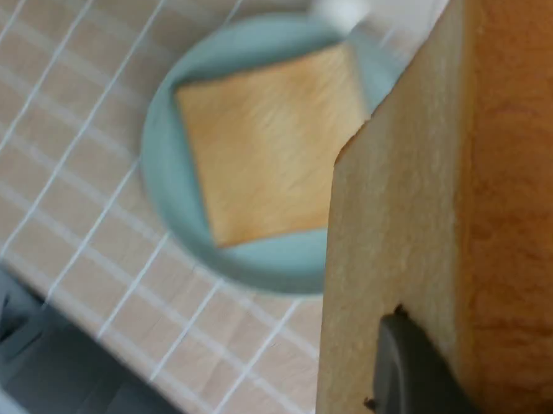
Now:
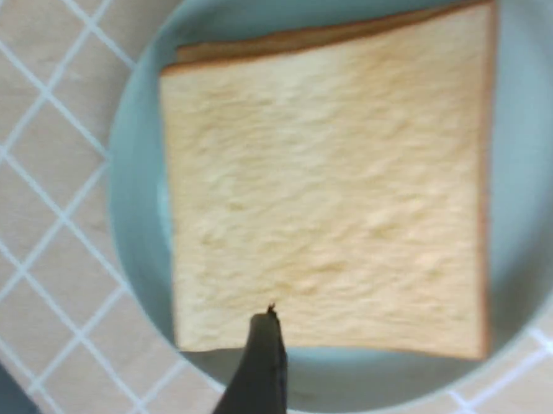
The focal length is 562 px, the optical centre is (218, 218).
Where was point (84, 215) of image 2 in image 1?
[125, 199]
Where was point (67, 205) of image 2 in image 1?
[112, 194]
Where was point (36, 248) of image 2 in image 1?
[91, 229]
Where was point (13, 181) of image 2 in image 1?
[71, 183]
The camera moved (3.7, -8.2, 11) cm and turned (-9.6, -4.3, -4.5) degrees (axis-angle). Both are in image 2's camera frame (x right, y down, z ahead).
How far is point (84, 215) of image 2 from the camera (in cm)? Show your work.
Same point in image 1: (125, 199)
Lens distortion: small
Corrected for the turn = (125, 199) rotated by (9.6, 4.3, 4.5) degrees = (172, 98)
Parallax in y = 98 − 215 = -117 px
Pixels from centre = 98 − 218 = -120 px
Depth = (focal length × move down − pixels from centre × move ahead) ÷ parallax = (562 × (-8.2) − (-120) × 11) ÷ (-117) = (-4608.4 − (-1320)) ÷ (-117) = -3288.4 ÷ (-117) = 28.1 cm
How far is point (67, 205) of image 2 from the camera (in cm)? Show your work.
Same point in image 1: (112, 194)
Lens distortion: small
Corrected for the turn = (112, 194) rotated by (9.6, 4.3, 4.5) degrees = (159, 92)
Parallax in y = 92 − 205 = -113 px
Pixels from centre = 92 − 218 = -126 px
Depth = (focal length × move down − pixels from centre × move ahead) ÷ parallax = (562 × (-8.2) − (-126) × 11) ÷ (-113) = (-4608.4 − (-1386)) ÷ (-113) = -3222.4 ÷ (-113) = 28.5 cm
